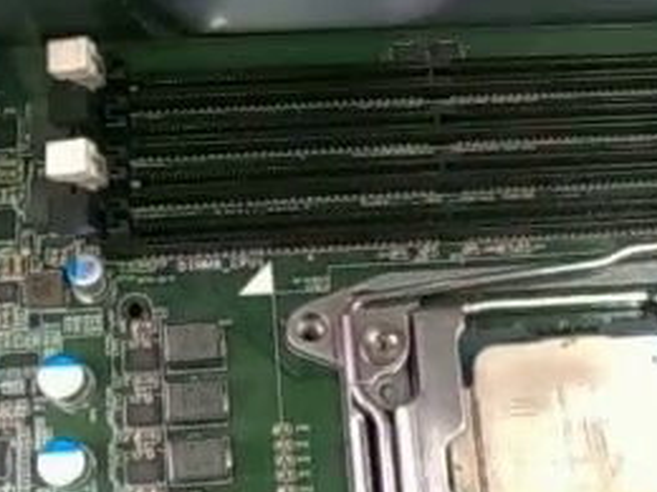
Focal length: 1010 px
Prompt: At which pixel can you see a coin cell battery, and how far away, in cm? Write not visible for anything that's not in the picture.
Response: not visible

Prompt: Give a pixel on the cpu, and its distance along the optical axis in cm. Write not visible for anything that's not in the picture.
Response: 600,435, 17.7 cm

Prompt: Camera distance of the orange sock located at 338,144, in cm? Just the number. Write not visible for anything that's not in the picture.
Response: not visible

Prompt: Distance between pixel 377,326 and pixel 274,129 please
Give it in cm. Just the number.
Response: 4.5

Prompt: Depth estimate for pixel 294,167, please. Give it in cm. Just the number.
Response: 19.5

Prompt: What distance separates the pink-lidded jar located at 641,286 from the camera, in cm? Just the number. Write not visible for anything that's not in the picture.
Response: not visible

